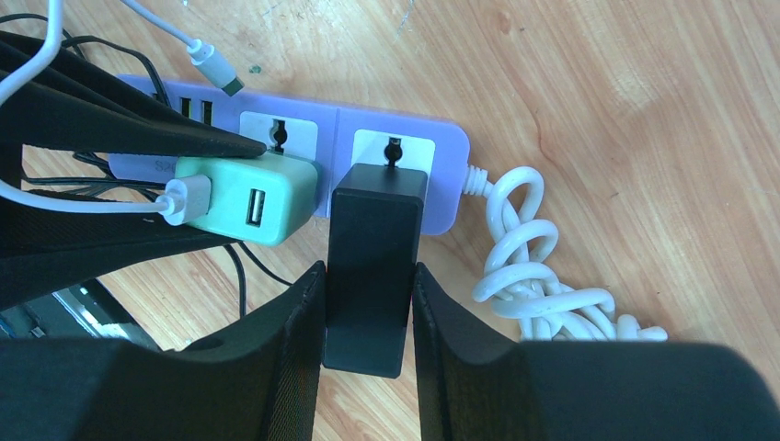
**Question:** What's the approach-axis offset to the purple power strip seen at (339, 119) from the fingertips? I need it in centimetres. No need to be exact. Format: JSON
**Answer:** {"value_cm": 5}

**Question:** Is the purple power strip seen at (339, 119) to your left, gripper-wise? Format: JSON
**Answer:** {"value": true}

